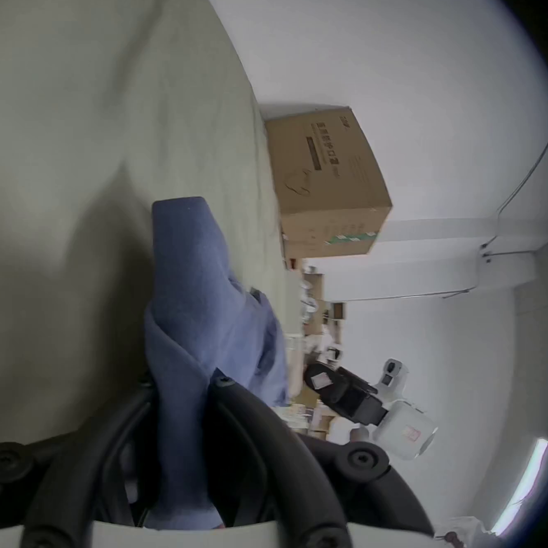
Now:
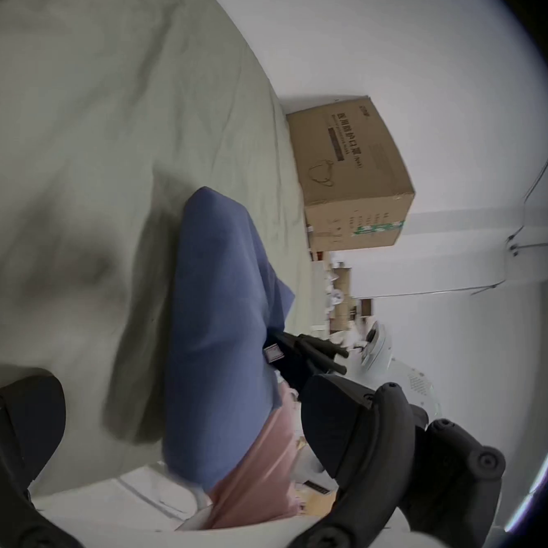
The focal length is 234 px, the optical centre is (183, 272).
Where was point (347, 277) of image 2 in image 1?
[320, 283]
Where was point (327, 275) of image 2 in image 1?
[301, 284]
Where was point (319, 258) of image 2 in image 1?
[293, 266]
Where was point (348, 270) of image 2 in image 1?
[321, 276]
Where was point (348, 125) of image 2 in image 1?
[327, 135]
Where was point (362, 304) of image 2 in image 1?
[334, 308]
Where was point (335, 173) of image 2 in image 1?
[312, 182]
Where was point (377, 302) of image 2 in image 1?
[349, 305]
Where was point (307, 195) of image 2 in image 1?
[282, 204]
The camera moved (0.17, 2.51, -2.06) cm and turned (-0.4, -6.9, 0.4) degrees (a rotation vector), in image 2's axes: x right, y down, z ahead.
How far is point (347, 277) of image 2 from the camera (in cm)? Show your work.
Same point in image 1: (320, 283)
Lens distortion: too large to triangulate
Estimated depth: about 160.7 cm
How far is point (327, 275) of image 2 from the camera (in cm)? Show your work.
Same point in image 1: (301, 284)
Lens distortion: too large to triangulate
Estimated depth: about 89.9 cm
